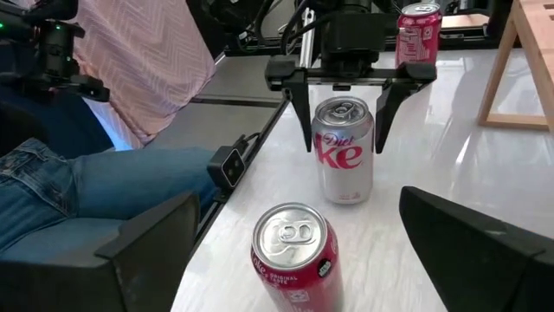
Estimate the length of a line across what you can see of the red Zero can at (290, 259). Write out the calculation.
Real size ≈ 6.0 cm
Opposite edges: (254, 264), (338, 254)
Size in pixels = sqrt((338 - 254)^2 + (264 - 254)^2) = 85 px
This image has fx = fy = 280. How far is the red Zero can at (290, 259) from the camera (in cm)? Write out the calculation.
Distance = focal length * real size / size in pixels = 280 * 6.0 / 85 = 19.8 cm
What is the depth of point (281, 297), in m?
0.200
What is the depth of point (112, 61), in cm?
182.0
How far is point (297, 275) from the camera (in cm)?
18.3
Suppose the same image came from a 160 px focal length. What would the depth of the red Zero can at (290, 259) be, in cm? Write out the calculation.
Distance = focal length * real size / size in pixels = 160 * 6.0 / 85 = 11.3 cm
